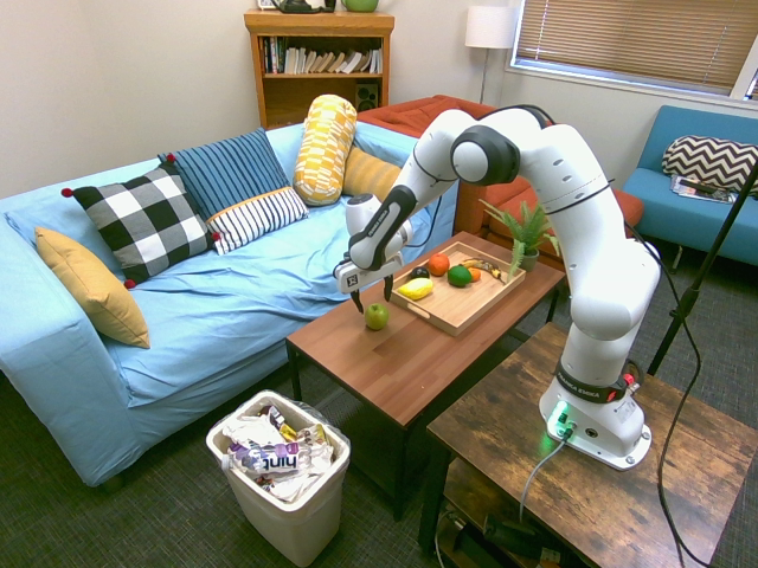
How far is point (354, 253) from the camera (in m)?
1.102
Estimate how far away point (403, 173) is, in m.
0.986
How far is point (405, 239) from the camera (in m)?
1.151
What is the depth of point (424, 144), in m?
0.927
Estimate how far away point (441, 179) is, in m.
0.951
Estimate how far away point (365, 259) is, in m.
1.091
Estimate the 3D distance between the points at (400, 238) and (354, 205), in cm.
14.1
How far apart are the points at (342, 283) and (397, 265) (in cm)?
17.0
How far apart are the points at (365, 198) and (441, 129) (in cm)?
33.1
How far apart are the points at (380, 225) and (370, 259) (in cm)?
9.4
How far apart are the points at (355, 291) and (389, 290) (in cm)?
11.1
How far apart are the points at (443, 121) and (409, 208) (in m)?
0.186
